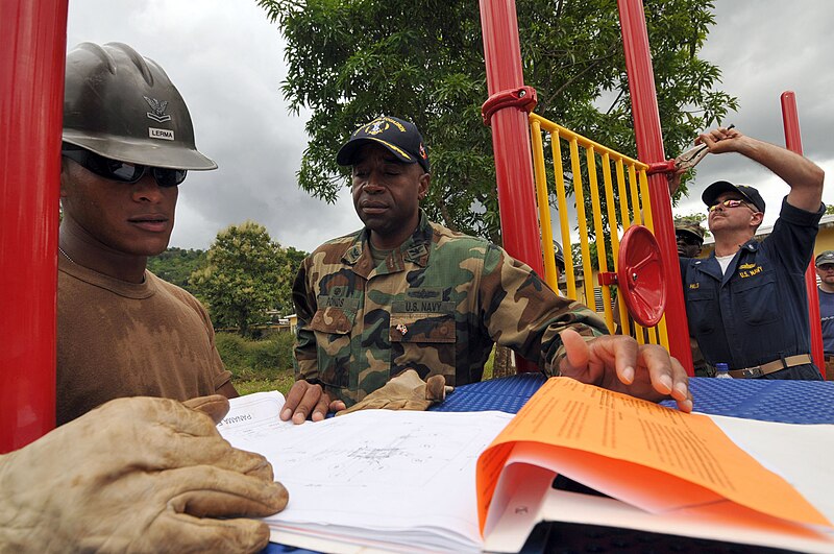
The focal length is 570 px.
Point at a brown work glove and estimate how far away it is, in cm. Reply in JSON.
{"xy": [405, 393], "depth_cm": 89.6}
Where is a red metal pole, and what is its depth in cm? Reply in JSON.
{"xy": [809, 272], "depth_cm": 255.1}
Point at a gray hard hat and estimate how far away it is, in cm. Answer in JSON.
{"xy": [127, 109], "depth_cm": 81.5}
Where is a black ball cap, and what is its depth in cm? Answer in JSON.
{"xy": [389, 139], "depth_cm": 137.6}
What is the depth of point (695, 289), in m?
2.085
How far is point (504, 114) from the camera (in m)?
1.352
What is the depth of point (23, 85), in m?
0.491
